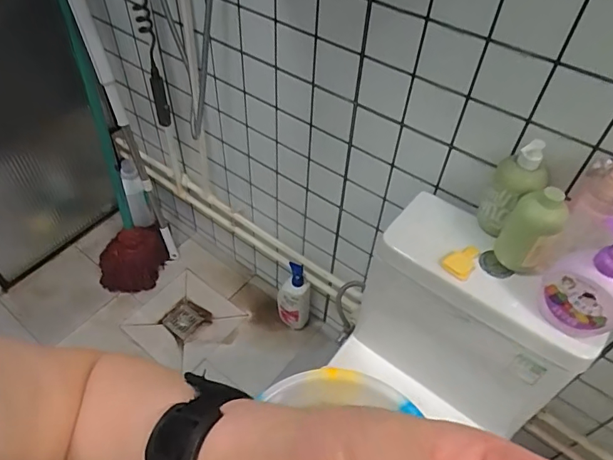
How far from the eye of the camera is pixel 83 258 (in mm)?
1545

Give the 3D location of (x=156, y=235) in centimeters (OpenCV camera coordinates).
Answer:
(-49.7, 1.7, 154.5)

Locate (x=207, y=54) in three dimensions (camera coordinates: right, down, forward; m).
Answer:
(-0.223, -0.394, 1.057)

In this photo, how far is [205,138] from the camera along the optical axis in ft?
4.164

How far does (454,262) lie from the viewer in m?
0.760

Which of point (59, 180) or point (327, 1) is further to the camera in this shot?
point (59, 180)

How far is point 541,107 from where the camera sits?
71.6 centimetres

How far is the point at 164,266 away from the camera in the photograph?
1.552m

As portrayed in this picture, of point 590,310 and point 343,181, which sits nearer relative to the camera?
point 590,310

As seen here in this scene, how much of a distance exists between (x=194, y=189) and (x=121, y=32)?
0.475 m

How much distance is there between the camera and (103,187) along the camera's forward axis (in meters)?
1.532

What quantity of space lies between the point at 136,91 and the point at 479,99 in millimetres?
907

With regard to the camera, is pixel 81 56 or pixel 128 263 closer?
pixel 81 56

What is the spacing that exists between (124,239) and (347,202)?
775mm

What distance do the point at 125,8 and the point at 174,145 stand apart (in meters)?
0.410

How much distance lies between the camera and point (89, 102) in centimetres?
127.6

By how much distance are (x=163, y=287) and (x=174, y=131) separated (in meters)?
0.518

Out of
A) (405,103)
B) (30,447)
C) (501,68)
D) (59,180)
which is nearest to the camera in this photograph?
(30,447)

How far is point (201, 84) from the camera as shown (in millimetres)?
1119

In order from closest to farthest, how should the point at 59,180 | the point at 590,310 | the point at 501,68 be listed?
the point at 590,310
the point at 501,68
the point at 59,180

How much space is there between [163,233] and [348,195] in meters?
0.710

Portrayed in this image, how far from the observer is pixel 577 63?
2.142ft

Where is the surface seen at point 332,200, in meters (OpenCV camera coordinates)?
(0.060, -0.071, 1.144)
